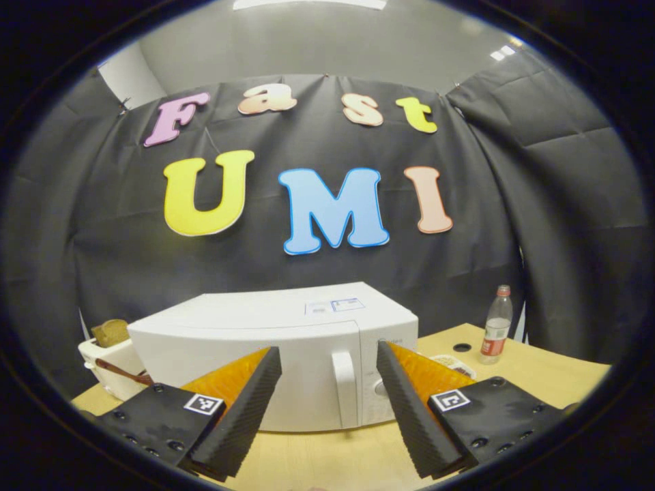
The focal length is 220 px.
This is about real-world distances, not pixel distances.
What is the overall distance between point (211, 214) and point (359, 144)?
0.647 meters

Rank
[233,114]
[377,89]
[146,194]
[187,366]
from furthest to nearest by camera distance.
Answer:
[377,89], [233,114], [146,194], [187,366]

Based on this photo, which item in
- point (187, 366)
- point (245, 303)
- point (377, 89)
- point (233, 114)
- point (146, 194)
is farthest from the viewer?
point (377, 89)

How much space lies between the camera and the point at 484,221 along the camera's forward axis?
0.782 meters

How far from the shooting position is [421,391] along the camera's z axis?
7.6cm

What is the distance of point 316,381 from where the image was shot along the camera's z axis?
0.747 feet

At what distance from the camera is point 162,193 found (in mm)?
606

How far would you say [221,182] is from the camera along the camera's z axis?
26.93 inches

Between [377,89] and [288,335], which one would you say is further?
[377,89]

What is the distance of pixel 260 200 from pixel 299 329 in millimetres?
572

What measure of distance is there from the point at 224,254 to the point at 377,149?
0.758 meters

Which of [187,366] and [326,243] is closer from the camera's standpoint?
[187,366]

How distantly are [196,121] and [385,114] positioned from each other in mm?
877

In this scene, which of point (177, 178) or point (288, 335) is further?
point (177, 178)

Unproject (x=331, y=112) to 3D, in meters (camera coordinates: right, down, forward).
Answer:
(0.016, -0.659, 0.783)

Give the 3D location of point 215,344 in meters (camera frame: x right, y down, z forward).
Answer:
(-0.139, 0.137, 0.218)

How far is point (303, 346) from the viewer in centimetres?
22.9

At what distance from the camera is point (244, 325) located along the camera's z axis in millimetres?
266

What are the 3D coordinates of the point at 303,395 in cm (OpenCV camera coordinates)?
(-3.3, 22.8, 22.5)

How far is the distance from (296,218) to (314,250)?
0.137 m

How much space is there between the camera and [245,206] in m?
0.688

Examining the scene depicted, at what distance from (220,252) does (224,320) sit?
436mm

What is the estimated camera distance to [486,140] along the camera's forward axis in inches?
32.38
